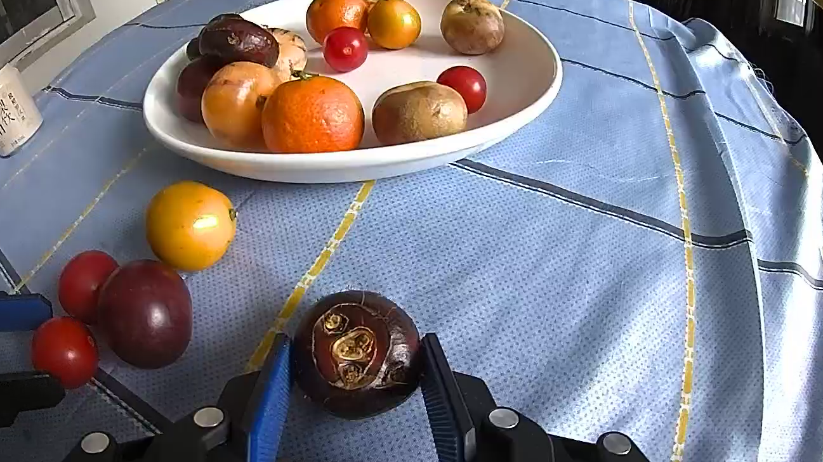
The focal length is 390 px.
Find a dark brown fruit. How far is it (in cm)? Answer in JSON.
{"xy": [356, 364], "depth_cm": 10.7}
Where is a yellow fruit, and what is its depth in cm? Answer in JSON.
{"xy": [191, 221], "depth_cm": 13.9}
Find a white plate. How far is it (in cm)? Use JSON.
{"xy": [522, 72], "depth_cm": 20.9}
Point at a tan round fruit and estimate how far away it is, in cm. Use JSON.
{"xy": [469, 23], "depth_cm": 22.3}
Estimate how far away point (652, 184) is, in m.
0.166
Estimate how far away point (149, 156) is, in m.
0.222
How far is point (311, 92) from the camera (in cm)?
15.2
